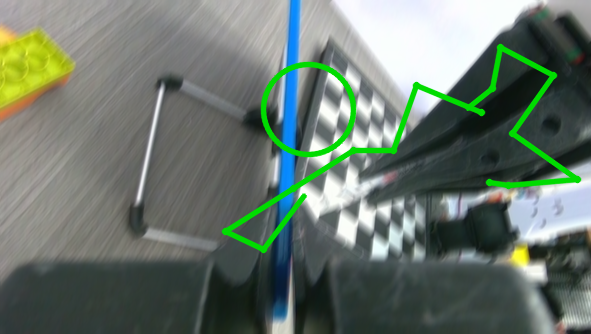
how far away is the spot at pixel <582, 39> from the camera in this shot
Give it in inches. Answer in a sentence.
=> The spot at pixel <582, 39> has a depth from the camera of 6 in.
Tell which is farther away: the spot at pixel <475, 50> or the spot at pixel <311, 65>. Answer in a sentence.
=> Out of the spot at pixel <475, 50> and the spot at pixel <311, 65>, the one further from the camera is the spot at pixel <475, 50>.
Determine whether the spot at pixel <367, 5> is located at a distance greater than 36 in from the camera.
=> No
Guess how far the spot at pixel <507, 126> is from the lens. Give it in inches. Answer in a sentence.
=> The distance from the camera to the spot at pixel <507, 126> is 6 in.
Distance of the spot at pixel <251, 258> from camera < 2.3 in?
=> No
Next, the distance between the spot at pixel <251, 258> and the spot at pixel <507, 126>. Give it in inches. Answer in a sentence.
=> The distance of the spot at pixel <251, 258> from the spot at pixel <507, 126> is about 6 in.
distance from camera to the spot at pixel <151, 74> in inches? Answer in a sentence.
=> From the viewpoint of this photo, the spot at pixel <151, 74> is 12 in away.
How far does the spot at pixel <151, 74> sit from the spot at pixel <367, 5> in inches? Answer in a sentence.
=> The spot at pixel <151, 74> lies at a distance from the spot at pixel <367, 5> of about 19 in.
